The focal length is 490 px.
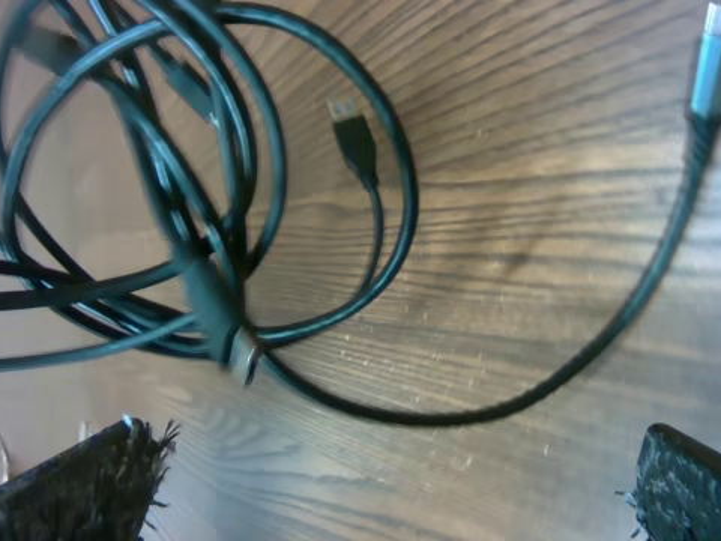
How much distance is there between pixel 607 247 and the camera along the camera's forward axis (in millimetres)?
164

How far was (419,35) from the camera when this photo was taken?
0.23 metres

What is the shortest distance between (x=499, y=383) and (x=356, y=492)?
0.433ft

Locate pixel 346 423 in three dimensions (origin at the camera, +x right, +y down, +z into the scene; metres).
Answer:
(-0.008, 0.090, 0.291)

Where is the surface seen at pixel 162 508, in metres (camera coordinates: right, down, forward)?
(-0.220, 0.268, 0.568)

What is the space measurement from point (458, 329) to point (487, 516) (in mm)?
84

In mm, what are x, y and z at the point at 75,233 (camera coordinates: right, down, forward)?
(-449, -58, 813)

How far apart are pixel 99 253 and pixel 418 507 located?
0.62m

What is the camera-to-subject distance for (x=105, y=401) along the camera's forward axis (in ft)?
2.42

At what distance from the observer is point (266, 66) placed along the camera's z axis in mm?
332

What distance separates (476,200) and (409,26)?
9.3 cm

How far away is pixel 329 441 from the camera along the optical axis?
0.31 m

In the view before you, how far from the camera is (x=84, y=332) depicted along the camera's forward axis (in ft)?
2.75

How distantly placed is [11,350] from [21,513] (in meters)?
0.87

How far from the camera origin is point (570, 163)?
0.568 feet

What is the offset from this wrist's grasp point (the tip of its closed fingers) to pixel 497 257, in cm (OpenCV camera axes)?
(4.9, -4.0, 10.6)

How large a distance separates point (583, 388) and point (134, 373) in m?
0.57

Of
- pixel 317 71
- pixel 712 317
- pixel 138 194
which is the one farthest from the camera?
pixel 138 194

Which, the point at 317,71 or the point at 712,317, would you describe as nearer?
the point at 712,317

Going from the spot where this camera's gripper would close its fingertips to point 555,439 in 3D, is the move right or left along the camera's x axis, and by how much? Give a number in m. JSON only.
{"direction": "right", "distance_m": 0.068}

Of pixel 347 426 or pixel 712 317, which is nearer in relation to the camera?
pixel 712 317

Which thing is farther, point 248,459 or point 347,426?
point 248,459

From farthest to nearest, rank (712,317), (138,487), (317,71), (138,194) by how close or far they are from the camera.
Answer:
(138,194) → (317,71) → (712,317) → (138,487)

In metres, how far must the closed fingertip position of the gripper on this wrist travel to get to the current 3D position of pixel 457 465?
0.15

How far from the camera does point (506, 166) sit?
0.19 m

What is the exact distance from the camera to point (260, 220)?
0.35 metres

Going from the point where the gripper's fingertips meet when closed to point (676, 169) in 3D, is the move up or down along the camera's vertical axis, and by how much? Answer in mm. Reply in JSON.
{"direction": "up", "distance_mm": 67}
